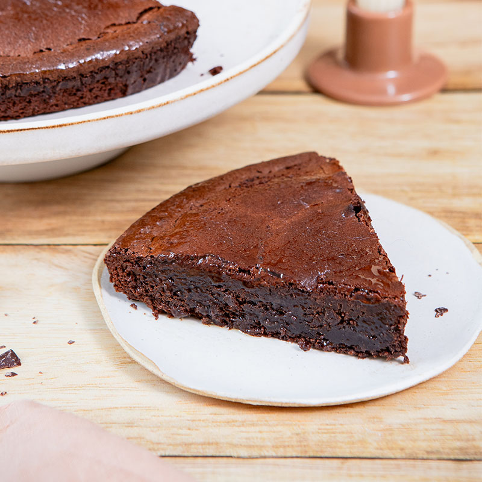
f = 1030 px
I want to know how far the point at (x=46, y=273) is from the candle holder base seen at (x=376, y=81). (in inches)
approximately 8.4 in
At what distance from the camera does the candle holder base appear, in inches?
approximately 21.5 in
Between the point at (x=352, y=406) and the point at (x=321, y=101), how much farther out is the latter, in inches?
approximately 7.2 in
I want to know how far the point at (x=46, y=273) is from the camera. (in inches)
approximately 17.0 in
